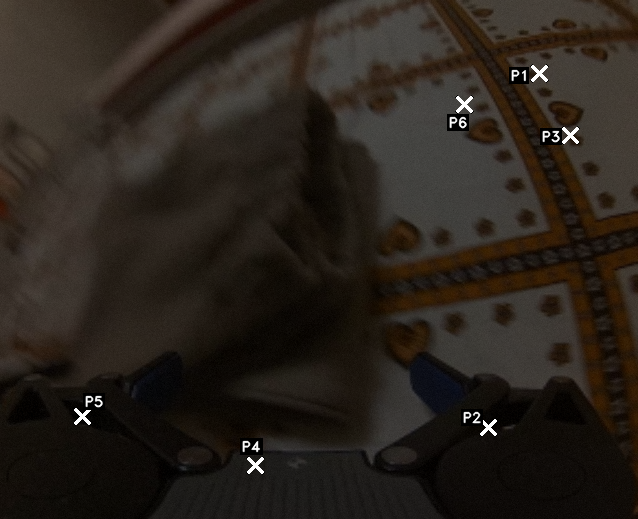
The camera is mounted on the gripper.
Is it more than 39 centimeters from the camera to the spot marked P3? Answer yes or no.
no
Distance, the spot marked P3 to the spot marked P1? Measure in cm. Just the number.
7.5
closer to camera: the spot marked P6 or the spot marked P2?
spot marked P2
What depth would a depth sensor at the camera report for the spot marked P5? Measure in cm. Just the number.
6.6
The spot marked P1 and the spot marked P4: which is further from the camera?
spot marked P1
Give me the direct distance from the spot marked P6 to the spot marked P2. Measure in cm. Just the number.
22.7
